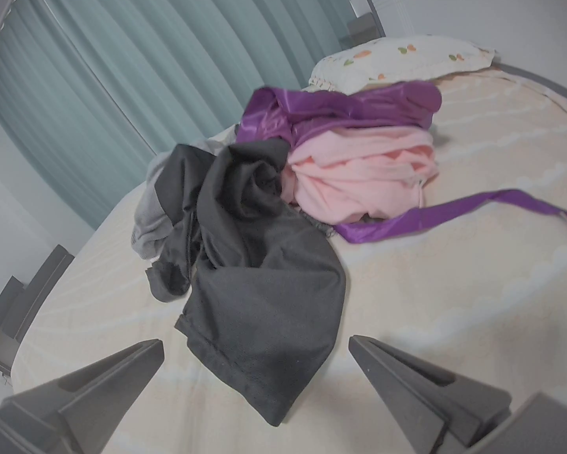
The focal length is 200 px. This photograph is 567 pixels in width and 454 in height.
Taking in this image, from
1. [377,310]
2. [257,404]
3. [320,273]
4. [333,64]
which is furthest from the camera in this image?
[333,64]

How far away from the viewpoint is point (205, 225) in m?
0.193

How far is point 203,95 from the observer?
3.861 feet

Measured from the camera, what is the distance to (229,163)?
0.182 m

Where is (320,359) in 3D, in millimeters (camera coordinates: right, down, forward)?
(25, 80, 111)

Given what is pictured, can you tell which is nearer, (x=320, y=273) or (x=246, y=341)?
(x=246, y=341)

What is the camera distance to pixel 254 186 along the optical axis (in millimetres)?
196

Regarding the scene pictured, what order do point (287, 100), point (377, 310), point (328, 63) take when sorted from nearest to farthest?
point (377, 310)
point (287, 100)
point (328, 63)

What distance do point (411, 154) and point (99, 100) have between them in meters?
1.985

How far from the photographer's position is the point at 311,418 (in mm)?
91

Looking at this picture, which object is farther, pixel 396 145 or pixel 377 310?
pixel 396 145

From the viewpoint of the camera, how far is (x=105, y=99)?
3.444ft

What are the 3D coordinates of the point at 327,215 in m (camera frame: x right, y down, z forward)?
(0.041, -0.010, 0.188)

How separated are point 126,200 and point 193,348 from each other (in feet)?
4.403

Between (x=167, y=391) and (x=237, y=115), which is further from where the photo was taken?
(x=237, y=115)

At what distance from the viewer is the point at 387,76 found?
1.228ft

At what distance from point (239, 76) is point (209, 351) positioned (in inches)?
57.56

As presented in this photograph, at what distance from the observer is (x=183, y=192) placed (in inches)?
11.04

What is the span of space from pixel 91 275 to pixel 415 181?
0.748m

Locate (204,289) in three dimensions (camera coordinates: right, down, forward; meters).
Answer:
(-0.071, 0.057, 0.172)

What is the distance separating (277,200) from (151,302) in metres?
0.216

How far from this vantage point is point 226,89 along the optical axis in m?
1.171

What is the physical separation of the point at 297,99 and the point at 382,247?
168 millimetres
